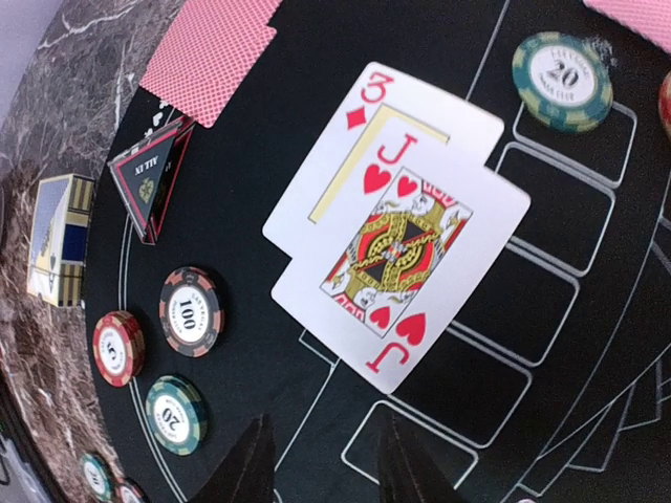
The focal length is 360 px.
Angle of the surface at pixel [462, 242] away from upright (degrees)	90°
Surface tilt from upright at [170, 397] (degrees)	89°
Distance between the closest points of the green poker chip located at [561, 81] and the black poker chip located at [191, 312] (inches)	5.6in
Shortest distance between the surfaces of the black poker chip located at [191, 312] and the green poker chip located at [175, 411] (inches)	0.6in
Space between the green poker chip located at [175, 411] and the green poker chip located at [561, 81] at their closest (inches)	7.2in
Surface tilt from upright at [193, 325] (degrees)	88°
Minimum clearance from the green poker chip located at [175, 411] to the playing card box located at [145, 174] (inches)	2.7in
